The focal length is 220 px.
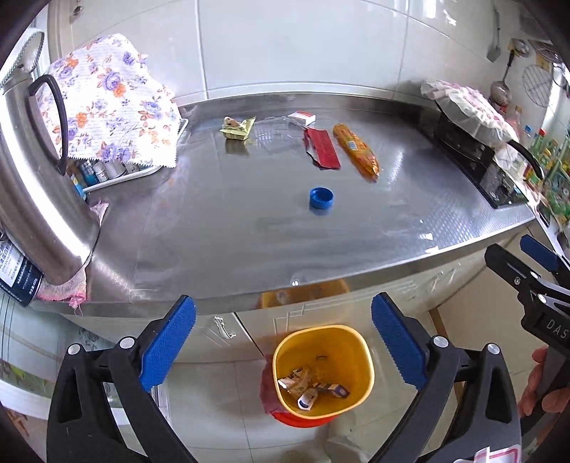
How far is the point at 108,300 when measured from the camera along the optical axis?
196mm

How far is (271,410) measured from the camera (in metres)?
0.50

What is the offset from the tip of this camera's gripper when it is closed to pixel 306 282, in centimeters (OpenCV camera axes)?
(2.4, 1.7, 9.1)

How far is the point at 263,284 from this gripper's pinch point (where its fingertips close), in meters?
0.09

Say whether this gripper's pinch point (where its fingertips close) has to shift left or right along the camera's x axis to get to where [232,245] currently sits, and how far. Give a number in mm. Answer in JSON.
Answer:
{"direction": "left", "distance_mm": 60}

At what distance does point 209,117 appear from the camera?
1.710 feet

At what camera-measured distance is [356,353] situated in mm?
450

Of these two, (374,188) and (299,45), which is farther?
(299,45)

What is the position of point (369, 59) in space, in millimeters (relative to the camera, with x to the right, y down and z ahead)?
(250, -508, 451)

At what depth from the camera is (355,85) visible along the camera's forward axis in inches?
20.53

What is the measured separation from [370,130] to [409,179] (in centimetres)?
20.2

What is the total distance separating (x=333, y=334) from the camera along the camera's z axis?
1.591 ft

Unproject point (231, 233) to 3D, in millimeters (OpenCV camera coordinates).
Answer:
(-63, 0, 263)

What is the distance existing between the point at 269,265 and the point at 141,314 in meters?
0.17

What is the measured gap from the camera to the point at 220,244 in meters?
0.25

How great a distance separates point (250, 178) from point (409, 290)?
376 mm

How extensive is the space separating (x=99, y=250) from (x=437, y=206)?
541 millimetres

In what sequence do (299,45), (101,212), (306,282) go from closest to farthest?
(306,282) < (101,212) < (299,45)

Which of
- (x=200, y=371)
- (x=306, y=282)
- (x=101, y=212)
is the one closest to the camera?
(x=306, y=282)

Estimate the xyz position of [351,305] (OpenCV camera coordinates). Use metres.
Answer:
(0.121, 0.128, 0.364)

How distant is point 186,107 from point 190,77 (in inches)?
3.63

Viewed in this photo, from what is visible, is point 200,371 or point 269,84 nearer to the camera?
point 269,84

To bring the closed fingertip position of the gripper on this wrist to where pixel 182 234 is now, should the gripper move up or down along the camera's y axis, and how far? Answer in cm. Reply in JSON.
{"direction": "up", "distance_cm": 3.3}

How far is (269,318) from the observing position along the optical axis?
348 mm

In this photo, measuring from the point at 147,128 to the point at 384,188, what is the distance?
0.44 meters

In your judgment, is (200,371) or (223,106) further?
(200,371)

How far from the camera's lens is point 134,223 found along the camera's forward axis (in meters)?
0.27
